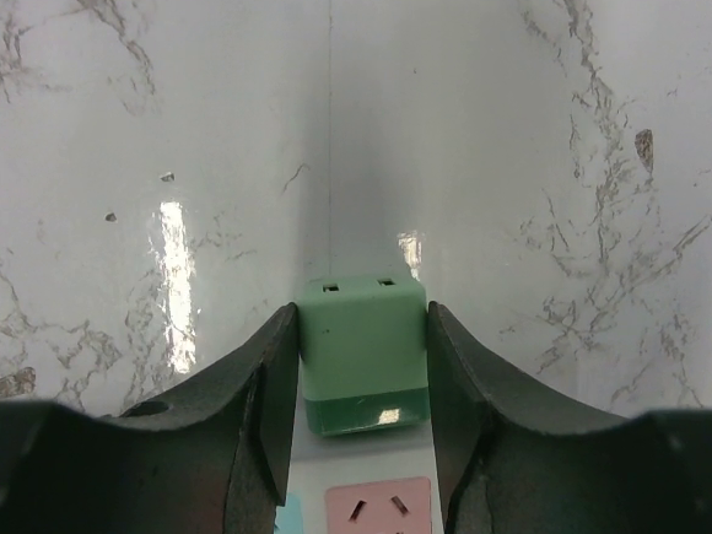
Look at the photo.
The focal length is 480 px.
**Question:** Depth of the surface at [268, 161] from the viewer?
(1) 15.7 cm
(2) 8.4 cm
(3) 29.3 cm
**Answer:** 1

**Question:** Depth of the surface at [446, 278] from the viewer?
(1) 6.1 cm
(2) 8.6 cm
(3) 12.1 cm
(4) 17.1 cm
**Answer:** 4

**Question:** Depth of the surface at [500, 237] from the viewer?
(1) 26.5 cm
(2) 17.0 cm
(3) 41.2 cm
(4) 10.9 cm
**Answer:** 2

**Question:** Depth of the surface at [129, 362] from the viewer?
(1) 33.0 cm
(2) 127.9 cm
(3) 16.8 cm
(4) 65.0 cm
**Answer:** 3

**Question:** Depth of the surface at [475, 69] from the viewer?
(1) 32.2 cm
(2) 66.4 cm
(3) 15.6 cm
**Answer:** 3

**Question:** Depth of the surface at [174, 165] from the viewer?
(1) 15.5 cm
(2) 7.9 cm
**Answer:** 1

